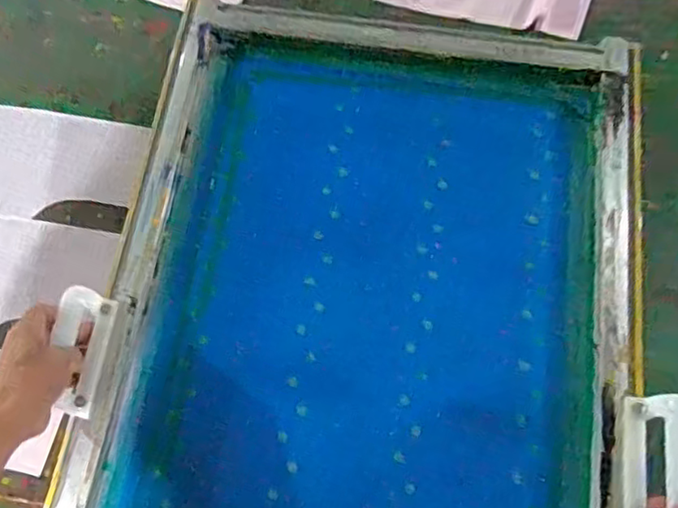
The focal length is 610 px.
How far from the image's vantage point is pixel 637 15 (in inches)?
39.46

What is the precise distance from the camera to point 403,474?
576 millimetres

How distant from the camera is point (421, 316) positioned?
657 millimetres

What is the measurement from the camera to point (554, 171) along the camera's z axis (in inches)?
29.43

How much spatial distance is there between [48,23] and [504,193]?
0.680 m

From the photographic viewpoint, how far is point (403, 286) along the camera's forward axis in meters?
0.670

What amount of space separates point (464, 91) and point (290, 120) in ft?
0.705

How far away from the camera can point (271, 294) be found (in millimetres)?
653

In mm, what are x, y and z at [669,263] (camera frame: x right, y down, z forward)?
(375, 19, 773)

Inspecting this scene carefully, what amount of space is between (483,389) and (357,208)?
23.8 centimetres

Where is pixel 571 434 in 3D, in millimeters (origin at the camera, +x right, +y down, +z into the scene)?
(218, 175, 597)

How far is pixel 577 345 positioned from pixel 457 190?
21.5 cm

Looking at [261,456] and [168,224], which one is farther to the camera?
[168,224]

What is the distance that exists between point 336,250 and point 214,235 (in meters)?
0.133

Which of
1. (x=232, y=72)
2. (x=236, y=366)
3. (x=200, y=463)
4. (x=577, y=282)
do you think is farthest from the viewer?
(x=232, y=72)

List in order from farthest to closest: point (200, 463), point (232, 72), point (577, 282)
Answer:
point (232, 72) → point (577, 282) → point (200, 463)

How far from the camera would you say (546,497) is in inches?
22.45

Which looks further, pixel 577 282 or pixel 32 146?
pixel 32 146

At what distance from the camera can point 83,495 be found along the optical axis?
51.5 cm

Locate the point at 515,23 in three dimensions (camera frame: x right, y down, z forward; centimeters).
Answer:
(23.3, -30.5, 94.7)

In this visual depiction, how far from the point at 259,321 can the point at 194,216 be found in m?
0.139

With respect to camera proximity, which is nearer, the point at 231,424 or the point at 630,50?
the point at 231,424

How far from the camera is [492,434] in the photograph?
0.599m
